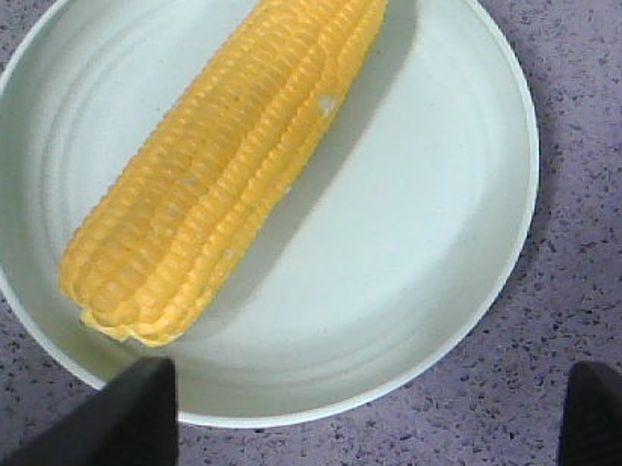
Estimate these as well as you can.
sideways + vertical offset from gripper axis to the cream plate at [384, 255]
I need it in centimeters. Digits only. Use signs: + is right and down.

[0.5, 3.7]

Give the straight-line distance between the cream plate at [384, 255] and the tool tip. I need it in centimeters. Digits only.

15.3

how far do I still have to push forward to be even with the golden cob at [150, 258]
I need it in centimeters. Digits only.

10.6

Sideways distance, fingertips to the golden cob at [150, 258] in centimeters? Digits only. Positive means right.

-6.7

